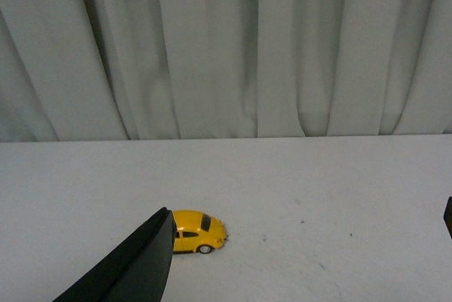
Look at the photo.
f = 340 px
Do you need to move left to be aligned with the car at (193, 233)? yes
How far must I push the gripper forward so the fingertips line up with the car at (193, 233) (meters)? 0.179
